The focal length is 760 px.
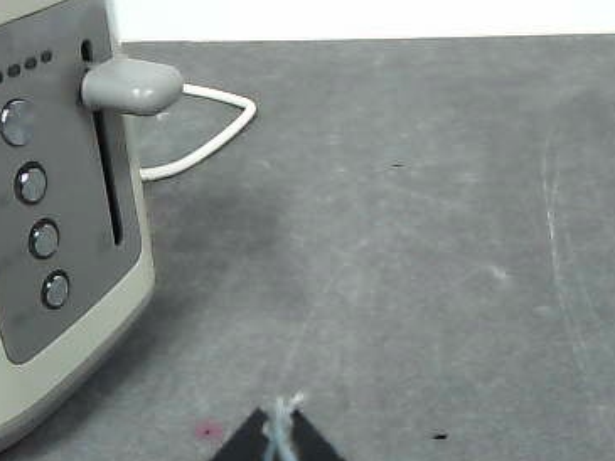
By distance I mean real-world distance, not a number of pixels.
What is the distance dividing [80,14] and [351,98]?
375mm

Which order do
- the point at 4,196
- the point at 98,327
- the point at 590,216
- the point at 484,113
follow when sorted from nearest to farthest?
1. the point at 4,196
2. the point at 98,327
3. the point at 590,216
4. the point at 484,113

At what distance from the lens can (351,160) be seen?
0.51 meters

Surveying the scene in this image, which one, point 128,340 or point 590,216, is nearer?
point 128,340

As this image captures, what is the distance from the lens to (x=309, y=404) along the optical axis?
0.30 metres

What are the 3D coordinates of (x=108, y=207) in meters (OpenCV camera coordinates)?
(-0.076, -0.009, 0.288)

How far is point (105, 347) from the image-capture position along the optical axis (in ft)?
0.99

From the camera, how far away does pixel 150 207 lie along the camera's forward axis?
456 millimetres

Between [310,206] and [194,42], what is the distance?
35.9cm

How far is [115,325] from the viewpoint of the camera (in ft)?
1.00

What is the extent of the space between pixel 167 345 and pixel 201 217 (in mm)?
121

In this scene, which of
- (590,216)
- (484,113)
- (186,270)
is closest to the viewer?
(186,270)

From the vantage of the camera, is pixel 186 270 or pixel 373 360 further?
pixel 186 270

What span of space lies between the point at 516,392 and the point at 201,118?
350 millimetres

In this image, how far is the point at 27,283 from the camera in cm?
25.4

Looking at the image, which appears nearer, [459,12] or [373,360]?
[373,360]

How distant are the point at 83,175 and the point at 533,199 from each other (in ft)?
0.93

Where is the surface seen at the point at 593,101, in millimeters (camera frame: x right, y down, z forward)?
(219, -98, 596)

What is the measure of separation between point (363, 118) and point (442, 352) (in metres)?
0.28

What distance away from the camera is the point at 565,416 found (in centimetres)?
29.9

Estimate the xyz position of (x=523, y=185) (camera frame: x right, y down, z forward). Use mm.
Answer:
(132, -27, 473)

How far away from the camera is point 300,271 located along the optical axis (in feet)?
1.28

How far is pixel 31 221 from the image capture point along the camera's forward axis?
25.0 cm
